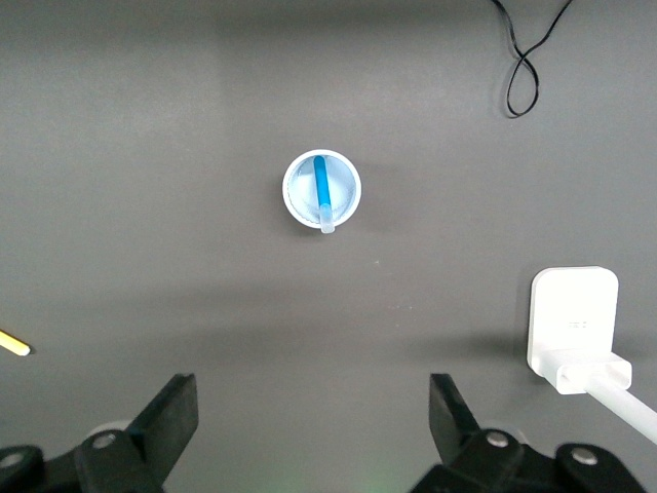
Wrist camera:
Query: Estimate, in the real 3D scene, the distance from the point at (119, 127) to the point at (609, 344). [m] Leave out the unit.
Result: 0.770
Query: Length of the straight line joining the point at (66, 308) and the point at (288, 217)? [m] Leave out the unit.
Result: 0.370
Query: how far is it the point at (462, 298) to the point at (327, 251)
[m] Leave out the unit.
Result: 0.212
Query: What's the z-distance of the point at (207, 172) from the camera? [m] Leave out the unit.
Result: 0.553
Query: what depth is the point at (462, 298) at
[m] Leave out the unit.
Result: 0.589
